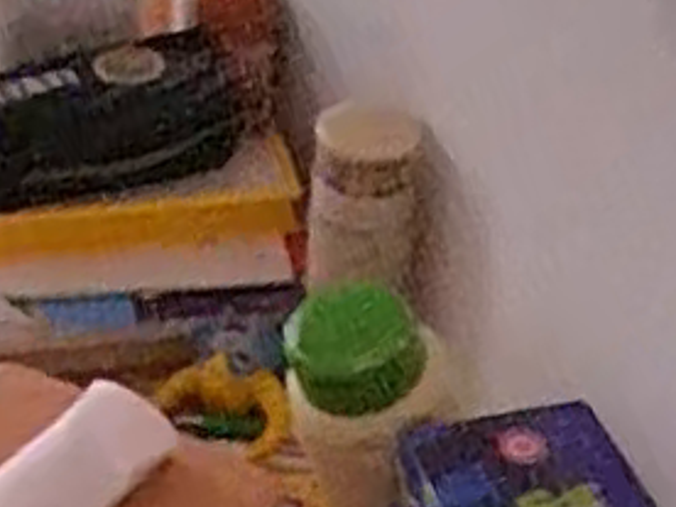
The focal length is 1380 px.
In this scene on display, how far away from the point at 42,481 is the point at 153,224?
27.0cm

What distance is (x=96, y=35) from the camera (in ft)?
2.989

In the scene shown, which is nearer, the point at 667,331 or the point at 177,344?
the point at 667,331

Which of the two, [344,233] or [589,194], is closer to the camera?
[589,194]

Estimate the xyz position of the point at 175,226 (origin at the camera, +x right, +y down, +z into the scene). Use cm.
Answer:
(-10.2, -1.7, 85.8)

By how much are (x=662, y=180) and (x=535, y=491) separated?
15.2 cm

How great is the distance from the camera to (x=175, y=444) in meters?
0.654

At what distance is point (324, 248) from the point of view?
28.37 inches

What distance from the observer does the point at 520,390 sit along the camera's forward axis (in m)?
0.622

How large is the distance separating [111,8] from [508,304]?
40.3 centimetres

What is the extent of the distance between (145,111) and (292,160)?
10.1cm

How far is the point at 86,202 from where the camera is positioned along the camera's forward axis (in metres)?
0.861

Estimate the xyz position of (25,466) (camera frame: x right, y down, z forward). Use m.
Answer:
(-0.143, 0.097, 0.621)

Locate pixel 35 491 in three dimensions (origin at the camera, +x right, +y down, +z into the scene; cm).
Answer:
(-13.7, 10.8, 61.7)

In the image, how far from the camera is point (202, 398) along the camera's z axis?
0.766m

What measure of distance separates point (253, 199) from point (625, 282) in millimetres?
323

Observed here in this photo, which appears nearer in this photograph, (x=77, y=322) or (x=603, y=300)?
(x=603, y=300)

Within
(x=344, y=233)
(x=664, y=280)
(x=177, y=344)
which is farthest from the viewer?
(x=177, y=344)

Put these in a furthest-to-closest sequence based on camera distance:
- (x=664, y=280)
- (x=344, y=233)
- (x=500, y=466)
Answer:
(x=344, y=233), (x=664, y=280), (x=500, y=466)

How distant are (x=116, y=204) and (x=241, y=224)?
7.9 cm

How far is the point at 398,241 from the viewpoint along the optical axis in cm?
69.7

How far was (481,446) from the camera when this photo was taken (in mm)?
550

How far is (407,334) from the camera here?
56.7cm
